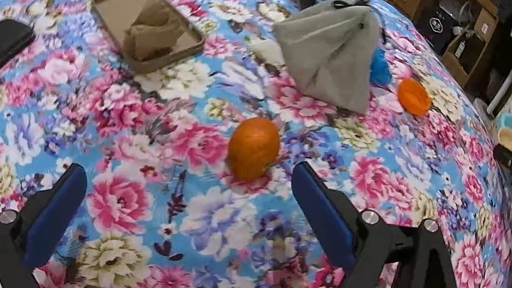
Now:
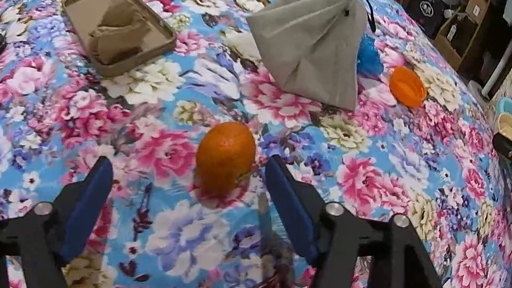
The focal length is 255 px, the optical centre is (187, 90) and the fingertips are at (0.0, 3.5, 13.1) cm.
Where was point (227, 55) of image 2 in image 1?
[251, 59]
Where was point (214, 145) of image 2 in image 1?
[244, 138]
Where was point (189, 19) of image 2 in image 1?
[216, 24]
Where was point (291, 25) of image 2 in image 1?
[311, 35]
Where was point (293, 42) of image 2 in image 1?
[314, 51]
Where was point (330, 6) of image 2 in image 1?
[348, 19]
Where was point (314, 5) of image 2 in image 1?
[333, 18]
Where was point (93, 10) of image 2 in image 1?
[125, 9]
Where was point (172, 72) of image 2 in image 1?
[202, 71]
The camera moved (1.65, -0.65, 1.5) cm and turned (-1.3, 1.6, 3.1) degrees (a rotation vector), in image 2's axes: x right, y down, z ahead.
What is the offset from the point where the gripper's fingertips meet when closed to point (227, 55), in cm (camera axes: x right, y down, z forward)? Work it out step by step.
Match in image 1: (251, 59)
Lens distortion: too large to triangulate
Depth by eye ≈ 20.3 cm
Right of the camera = (x - centre x) * depth / focal length = (227 - 187) * 20.3 / 255 = 3.2 cm
Down from the camera = (y - centre y) * depth / focal length = (55 - 90) * 20.3 / 255 = -2.8 cm
Offset = (right, down, depth) - fingertips = (3.2, -2.8, 20.3) - (0.0, 3.5, 13.1) = (3.2, -6.3, 7.2) cm
Would closing now pinch that exact spot? no
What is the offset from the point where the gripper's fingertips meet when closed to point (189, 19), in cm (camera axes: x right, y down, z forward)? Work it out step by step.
Match in image 1: (216, 24)
Lens distortion: small
Without the rotation = (216, 24) rotated by (1.3, -1.6, -3.1) degrees = (205, 17)
Parallax in x = 205 - 189 = 16 px
Pixels from centre = 205 - 187 = 18 px
Depth = (focal length * move right - pixels from centre * move ahead) / parallax = (255 * 1.65 - 18 * 1.5) / 16 = (420.75 - 27) / 16 = 393.75 / 16 = 24.6 cm
Right of the camera ≈ 0.2 cm
Down from the camera ≈ -7.0 cm
Offset = (right, down, depth) - fingertips = (0.2, -7.0, 24.6) - (0.0, 3.5, 13.1) = (0.2, -10.5, 11.5) cm
Would closing now pinch that exact spot? no
